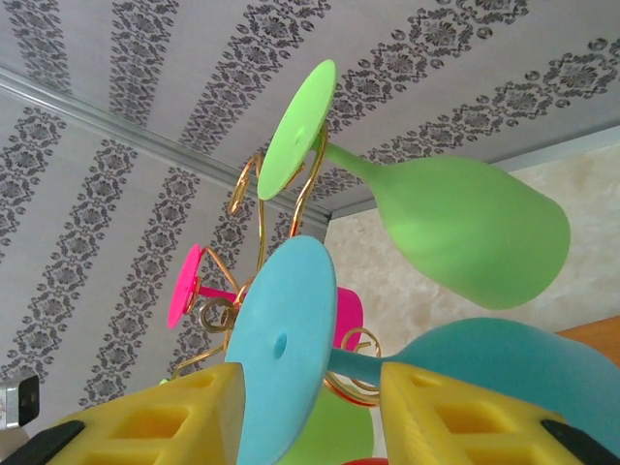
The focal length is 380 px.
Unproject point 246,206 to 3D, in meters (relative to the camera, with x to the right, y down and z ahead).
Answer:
(-0.148, -0.069, 0.886)

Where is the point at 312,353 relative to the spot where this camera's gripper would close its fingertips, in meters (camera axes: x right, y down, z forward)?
(0.000, -0.003, 0.013)

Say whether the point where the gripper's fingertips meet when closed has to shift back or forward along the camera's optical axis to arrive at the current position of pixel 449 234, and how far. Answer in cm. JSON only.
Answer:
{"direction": "forward", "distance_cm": 10.8}

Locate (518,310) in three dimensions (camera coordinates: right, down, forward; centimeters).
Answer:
(23.3, 8.3, 42.3)

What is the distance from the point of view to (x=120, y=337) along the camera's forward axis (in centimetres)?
73.9

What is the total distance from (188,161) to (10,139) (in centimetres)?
31.2

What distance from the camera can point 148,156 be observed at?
792mm

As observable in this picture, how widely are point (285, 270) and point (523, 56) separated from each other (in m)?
0.38

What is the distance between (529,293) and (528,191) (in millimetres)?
59

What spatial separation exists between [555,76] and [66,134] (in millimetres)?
795

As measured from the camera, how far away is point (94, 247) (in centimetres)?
73.1

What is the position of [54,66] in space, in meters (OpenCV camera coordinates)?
(-0.423, -0.282, 0.624)

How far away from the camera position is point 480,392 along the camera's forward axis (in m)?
0.07

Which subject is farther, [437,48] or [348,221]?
[348,221]

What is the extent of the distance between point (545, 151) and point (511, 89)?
107 mm

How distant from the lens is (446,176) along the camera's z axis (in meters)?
0.20

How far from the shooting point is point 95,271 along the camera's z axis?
72.8 centimetres

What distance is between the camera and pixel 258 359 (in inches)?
5.36

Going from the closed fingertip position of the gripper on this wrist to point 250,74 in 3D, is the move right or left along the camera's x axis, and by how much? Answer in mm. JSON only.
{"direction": "left", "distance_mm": 82}

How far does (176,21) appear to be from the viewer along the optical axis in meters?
0.46

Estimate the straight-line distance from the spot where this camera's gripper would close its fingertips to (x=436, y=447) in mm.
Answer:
40

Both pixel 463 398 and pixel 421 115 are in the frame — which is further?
pixel 421 115

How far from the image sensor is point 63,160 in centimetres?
71.9

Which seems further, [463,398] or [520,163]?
[520,163]

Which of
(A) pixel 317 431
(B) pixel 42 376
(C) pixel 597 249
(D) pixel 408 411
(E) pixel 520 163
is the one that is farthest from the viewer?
(B) pixel 42 376

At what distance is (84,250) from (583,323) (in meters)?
0.78

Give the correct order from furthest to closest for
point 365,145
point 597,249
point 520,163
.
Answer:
point 365,145, point 520,163, point 597,249
